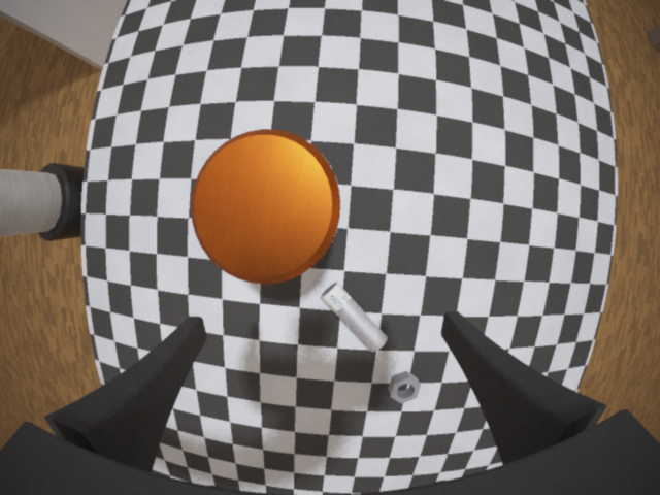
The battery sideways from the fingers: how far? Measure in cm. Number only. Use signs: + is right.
+2.5
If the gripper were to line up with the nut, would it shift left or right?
right
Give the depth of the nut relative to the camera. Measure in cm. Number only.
25.0
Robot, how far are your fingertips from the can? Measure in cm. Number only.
6.0
